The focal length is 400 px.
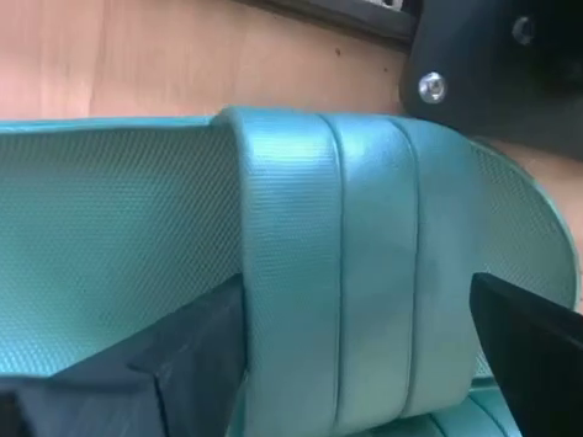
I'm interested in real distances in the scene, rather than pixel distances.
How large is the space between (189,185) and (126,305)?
0.154ft

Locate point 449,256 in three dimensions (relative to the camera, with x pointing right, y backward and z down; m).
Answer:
(0.047, -0.114, 0.011)

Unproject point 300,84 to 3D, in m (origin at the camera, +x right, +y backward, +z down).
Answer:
(0.004, -0.155, -0.052)

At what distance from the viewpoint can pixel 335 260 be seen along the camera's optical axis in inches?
4.08

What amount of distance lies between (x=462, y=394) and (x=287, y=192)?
0.088 metres

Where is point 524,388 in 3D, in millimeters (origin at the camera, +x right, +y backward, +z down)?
(47, -76, 34)

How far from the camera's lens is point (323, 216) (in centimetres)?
10.1

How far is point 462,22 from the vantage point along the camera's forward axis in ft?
0.421

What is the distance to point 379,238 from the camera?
4.19 inches

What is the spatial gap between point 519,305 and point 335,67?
0.369ft

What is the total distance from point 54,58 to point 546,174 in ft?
0.649

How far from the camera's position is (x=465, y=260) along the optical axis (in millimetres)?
117

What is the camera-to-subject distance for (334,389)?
0.353 ft

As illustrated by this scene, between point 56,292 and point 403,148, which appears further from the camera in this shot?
point 56,292

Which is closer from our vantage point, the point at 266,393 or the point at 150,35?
the point at 266,393

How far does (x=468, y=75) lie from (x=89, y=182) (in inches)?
5.10

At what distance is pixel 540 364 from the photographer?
70 millimetres

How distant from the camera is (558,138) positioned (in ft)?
0.454

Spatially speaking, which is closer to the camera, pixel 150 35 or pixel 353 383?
pixel 353 383

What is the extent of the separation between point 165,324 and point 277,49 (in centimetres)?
11.6

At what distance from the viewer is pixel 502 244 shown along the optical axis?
5.52 inches
